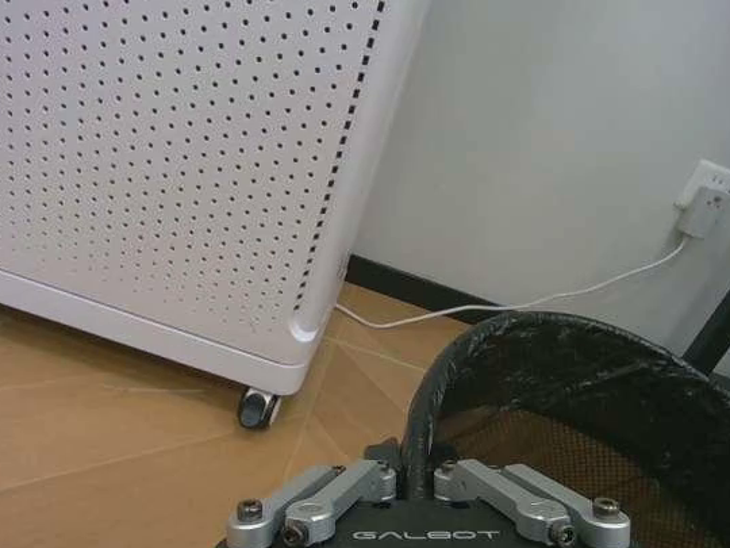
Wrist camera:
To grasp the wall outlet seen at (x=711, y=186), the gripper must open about 73 millimeters.
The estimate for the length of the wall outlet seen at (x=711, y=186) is 121 millimeters.
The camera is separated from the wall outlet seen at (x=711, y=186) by 906 millimeters.
